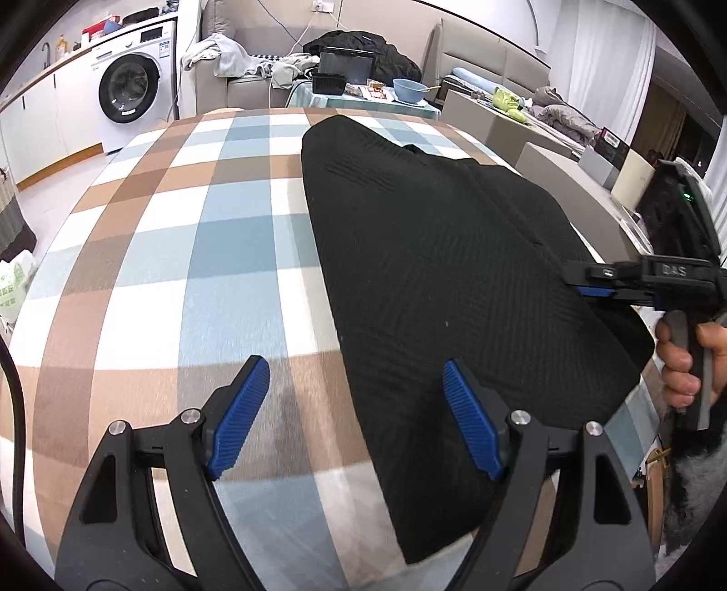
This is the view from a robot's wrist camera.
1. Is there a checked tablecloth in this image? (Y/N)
Y
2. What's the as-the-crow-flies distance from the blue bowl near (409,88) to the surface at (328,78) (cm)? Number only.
44.6
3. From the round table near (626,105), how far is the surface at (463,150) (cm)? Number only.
Can't see any round table
